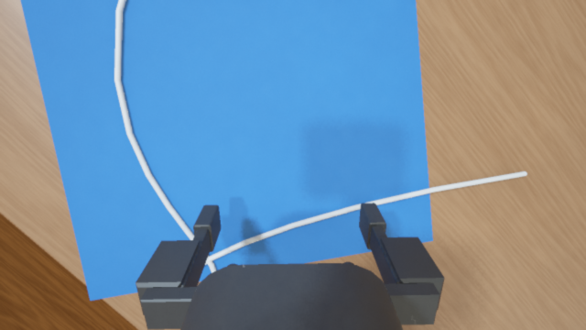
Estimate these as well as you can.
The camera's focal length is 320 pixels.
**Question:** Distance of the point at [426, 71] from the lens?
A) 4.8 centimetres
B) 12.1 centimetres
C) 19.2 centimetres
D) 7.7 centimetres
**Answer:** C

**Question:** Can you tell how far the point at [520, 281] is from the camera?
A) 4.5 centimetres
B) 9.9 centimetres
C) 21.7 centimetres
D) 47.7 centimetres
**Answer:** C

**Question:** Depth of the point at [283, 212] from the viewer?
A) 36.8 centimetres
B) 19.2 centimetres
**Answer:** B

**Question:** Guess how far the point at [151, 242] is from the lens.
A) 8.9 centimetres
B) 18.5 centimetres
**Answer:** B

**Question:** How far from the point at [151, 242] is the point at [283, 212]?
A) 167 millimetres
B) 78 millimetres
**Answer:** B

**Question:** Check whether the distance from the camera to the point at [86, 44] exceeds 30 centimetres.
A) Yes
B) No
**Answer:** B

